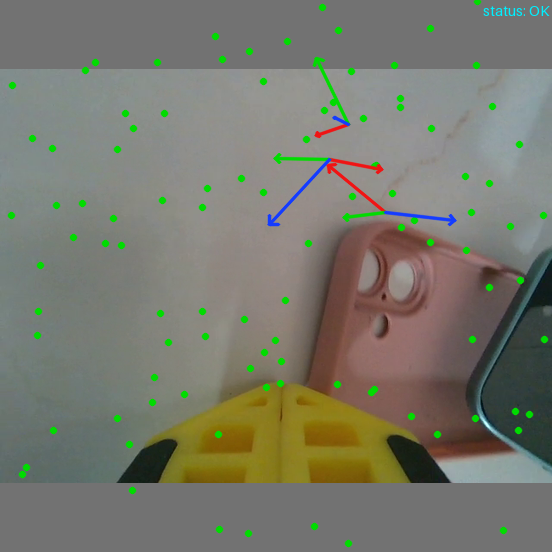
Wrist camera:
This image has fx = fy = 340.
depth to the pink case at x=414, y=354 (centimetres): 12
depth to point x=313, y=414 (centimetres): 7
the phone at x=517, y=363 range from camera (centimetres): 11
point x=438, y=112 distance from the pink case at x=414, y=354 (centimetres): 9
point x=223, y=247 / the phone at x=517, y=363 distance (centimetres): 10
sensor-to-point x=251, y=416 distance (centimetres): 7
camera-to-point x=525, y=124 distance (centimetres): 15
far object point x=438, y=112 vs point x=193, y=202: point x=438, y=112
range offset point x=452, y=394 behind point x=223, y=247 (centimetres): 5
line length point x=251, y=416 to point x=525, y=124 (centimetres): 17
